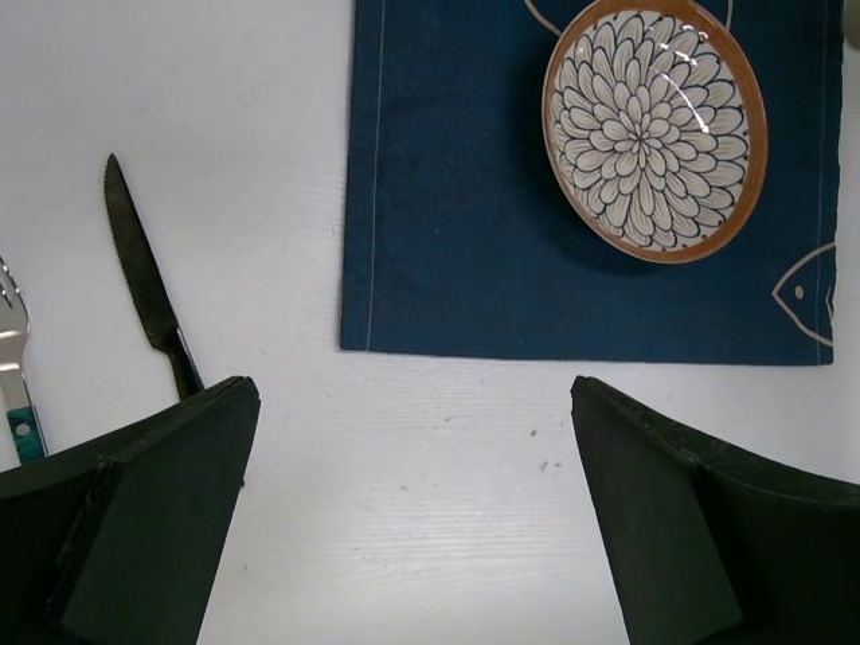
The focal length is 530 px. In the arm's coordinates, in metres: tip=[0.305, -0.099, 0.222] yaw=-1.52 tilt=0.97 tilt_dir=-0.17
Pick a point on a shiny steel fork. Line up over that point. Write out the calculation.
Shiny steel fork: at (22, 417)
Where the gripper would land: (329, 368)
Gap right in the picture ≈ -0.171 m
Gap up in the picture ≈ -0.024 m
Picture right, in the arm's axes = (cos(yaw), sin(yaw)) = (cos(-1.52), sin(-1.52)) = (0.051, -0.999)
Picture up, in the arm's axes = (-sin(yaw), cos(yaw)) = (0.999, 0.051)
Move = gap right * picture right + gap up * picture up = -0.171 * (0.051, -0.999) + (-0.024) * (0.999, 0.051) = (-0.033, 0.170) m
New position = tip + move = (0.305, -0.099) + (-0.033, 0.170) = (0.272, 0.071) m
Length of the move = sqrt((-0.033)^2 + 0.170^2) = 0.173 m
Lined up before the move (within 0.02 m)? 0.173 >= 0.02, so no
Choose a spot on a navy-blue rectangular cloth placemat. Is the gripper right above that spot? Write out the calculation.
Navy-blue rectangular cloth placemat: at (473, 261)
Where the gripper would land: (329, 368)
Gap right in the picture ≈ 0.102 m
Gap up in the picture ≈ 0.076 m
Picture right, in the arm's axes = (cos(yaw), sin(yaw)) = (cos(-1.52), sin(-1.52)) = (0.051, -0.999)
Picture up, in the arm's axes = (-sin(yaw), cos(yaw)) = (0.999, 0.051)
Move = gap right * picture right + gap up * picture up = 0.102 * (0.051, -0.999) + 0.076 * (0.999, 0.051) = (0.081, -0.098) m
New position = tip + move = (0.305, -0.099) + (0.081, -0.098) = (0.386, -0.197) m
Length of the move = sqrt(0.081^2 + (-0.098)^2) = 0.127 m
Lined up (within 0.02 m)? 0.127 >= 0.02, so no
